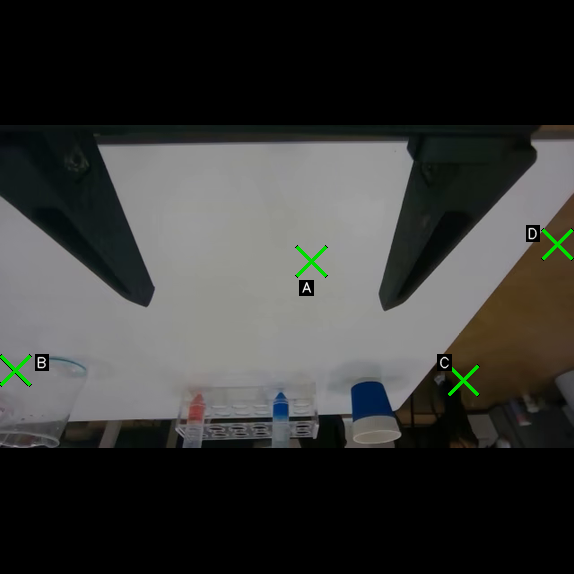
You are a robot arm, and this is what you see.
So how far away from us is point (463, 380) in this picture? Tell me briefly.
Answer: Estimated at 223.9 cm.
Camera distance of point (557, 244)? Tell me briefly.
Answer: Approximately 123.7 cm.
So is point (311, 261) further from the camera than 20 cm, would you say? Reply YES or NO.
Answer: YES.
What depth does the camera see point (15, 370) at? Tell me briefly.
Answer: The depth is 45.3 cm.
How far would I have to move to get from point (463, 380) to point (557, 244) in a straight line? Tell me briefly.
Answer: Around 136.5 cm, point to point.
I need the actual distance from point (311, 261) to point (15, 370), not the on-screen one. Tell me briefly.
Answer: Straight line: 50.6 cm.
